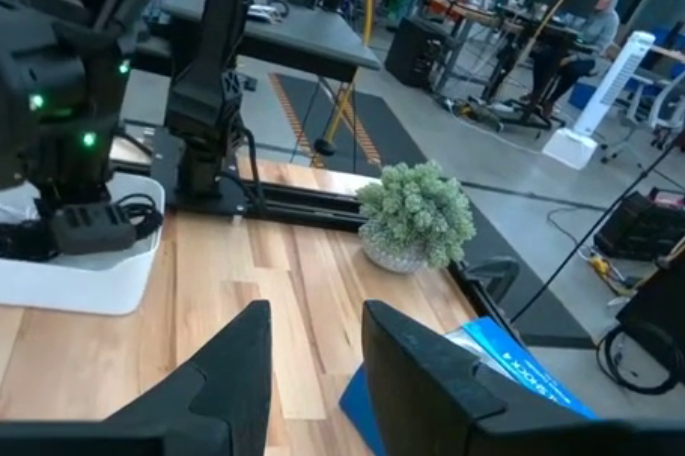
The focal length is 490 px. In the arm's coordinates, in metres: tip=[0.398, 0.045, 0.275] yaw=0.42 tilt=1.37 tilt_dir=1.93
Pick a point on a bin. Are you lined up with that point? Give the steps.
Bin: pixel (41, 270)
Spot straight below the gripper: below the picture
Gap right in the picture ≈ -0.162 m
Gap up in the picture ≈ 0.253 m
Picture right, in the arm's axes = (cos(yaw), sin(yaw)) = (cos(0.42), sin(0.42)) = (0.913, 0.408)
Picture up, in the arm's axes = (-sin(yaw), cos(yaw)) = (-0.408, 0.913)
Move = gap right × picture right + gap up × picture up = -0.162 × (0.913, 0.408) + 0.253 × (-0.408, 0.913) = (-0.251, 0.165) m
New position = tip + move = (0.398, 0.045) + (-0.251, 0.165) = (0.147, 0.210) m
Length of the move = √((-0.251)² + 0.165²) = 0.300 m
Lined up (within 0.02 m)? 0.300 ≥ 0.02, so no
